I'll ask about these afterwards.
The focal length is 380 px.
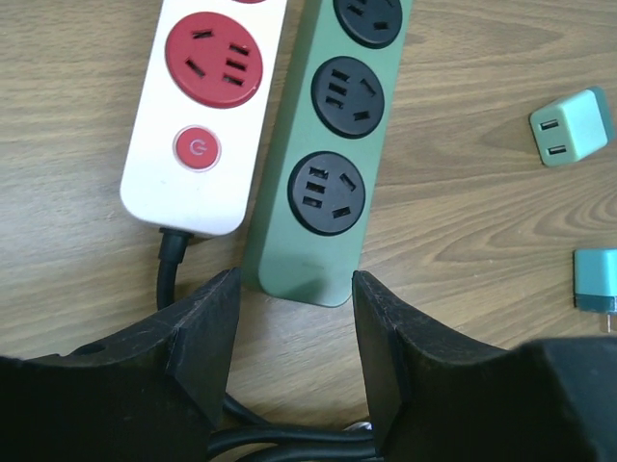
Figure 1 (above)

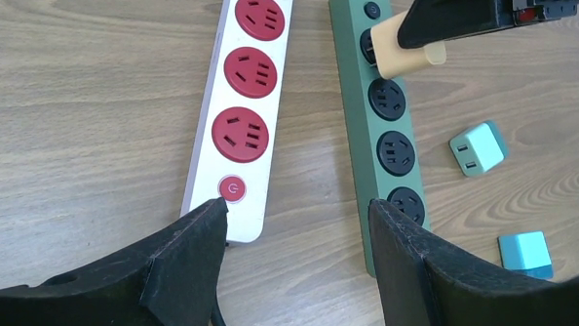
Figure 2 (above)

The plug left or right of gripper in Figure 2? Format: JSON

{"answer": "right"}

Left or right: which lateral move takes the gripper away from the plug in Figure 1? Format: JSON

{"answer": "left"}

